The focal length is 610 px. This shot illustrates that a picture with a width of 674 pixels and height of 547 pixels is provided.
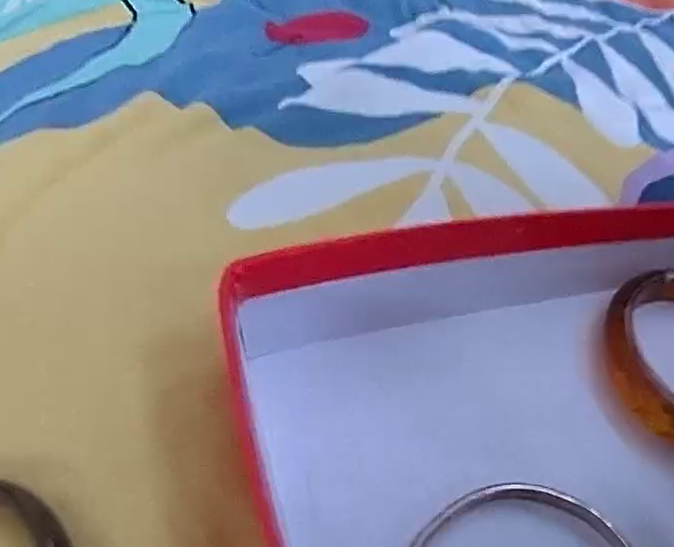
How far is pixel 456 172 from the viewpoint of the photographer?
252 millimetres

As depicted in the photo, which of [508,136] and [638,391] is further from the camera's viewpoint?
[508,136]

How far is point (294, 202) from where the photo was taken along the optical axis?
0.765 ft

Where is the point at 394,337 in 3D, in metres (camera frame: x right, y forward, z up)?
(0.018, 0.191, -0.020)

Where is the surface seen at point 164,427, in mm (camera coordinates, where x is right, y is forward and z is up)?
(-50, 166, -42)

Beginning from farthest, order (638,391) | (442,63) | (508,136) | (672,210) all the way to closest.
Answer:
(442,63)
(508,136)
(672,210)
(638,391)

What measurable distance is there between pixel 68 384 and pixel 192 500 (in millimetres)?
59

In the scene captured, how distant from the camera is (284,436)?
0.168m

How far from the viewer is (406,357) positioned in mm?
187

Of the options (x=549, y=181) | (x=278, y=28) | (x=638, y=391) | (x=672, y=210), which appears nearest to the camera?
(x=638, y=391)

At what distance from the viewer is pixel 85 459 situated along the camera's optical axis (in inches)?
6.26

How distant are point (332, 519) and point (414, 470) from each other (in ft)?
0.089

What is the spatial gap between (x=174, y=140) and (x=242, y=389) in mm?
158

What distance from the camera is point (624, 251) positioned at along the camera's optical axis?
0.197 metres

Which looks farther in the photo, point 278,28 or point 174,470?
point 278,28

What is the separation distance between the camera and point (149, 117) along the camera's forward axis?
0.276 m

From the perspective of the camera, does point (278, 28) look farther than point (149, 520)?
Yes

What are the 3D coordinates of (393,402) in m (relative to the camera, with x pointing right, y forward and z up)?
(0.017, 0.175, -0.038)

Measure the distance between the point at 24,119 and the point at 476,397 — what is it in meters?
0.270

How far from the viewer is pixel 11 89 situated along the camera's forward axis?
0.324m

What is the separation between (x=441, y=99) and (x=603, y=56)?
0.468ft

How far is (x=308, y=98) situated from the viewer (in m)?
0.285

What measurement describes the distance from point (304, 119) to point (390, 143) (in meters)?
0.041
